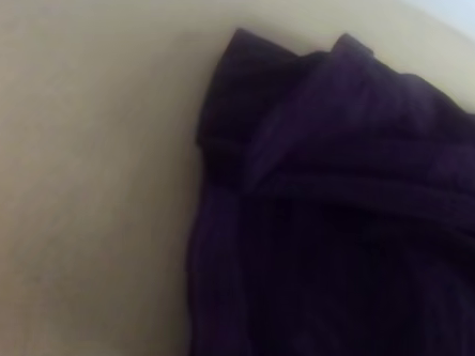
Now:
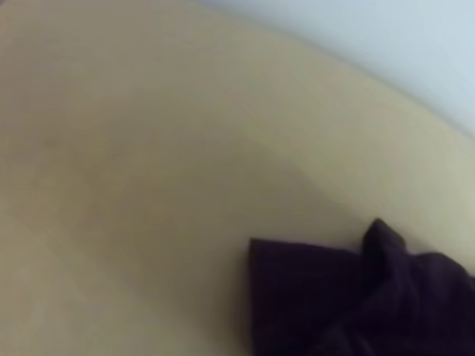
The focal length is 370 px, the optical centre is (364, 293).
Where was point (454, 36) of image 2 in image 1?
out of view
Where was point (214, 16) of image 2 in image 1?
out of view
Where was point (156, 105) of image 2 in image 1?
out of view
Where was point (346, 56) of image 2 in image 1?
out of view
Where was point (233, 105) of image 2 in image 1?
out of view
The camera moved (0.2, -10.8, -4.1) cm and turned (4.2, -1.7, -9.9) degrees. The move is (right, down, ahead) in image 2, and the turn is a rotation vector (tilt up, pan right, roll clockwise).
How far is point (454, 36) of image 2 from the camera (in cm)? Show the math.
Same point in image 1: out of view, so can't triangulate
Depth ≈ 36.7 cm
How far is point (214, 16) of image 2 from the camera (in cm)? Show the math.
Same point in image 1: out of view, so can't triangulate
Depth ≈ 24.8 cm
